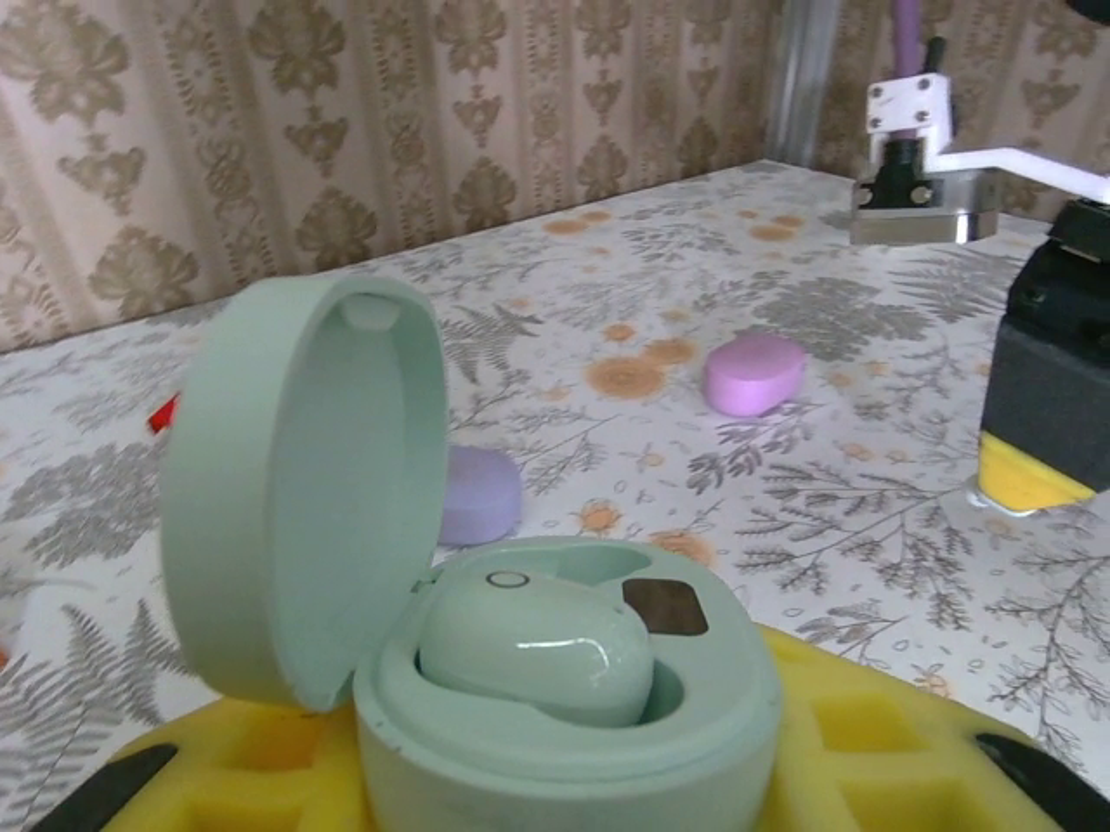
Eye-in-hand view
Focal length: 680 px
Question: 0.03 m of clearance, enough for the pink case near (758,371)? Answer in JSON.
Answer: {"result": false}

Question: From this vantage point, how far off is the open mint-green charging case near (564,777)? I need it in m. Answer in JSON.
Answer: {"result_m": 0.046}

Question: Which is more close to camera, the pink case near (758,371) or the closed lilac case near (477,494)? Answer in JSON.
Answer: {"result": "closed lilac case"}

